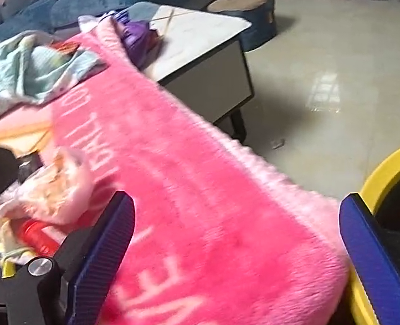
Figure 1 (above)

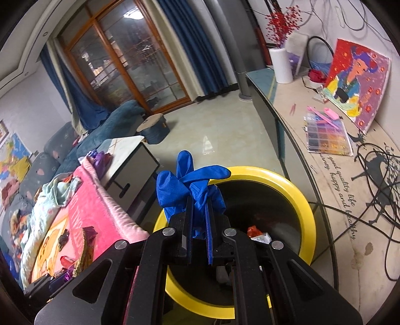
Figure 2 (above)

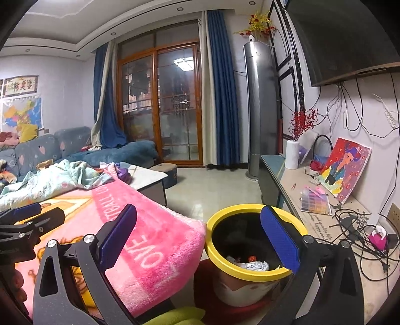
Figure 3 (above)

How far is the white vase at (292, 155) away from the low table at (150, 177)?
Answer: 0.981 m
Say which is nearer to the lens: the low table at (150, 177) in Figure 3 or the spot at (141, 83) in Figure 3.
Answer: the low table at (150, 177) in Figure 3
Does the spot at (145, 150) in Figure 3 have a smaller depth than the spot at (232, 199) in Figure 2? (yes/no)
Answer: no
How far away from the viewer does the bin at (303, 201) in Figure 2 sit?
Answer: 0.195 m
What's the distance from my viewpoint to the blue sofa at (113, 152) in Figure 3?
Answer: 1.772 m
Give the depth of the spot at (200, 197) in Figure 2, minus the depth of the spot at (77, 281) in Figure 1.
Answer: 0.032 m
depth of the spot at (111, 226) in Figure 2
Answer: 0.258 m
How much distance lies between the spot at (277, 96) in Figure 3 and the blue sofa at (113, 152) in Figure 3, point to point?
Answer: 2.238 m
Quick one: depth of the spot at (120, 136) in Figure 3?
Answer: 2.462 m
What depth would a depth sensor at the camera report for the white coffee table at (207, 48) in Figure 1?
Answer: 0.833 m
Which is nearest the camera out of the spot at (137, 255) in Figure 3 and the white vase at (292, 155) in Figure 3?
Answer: the spot at (137, 255) in Figure 3
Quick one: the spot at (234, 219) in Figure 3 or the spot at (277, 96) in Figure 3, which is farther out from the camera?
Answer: the spot at (277, 96) in Figure 3
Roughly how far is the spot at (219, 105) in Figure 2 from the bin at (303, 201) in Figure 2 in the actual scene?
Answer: 1.706 m
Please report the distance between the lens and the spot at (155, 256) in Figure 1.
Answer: 0.258 m
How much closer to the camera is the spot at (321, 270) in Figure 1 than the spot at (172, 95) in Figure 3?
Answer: 2.225 m
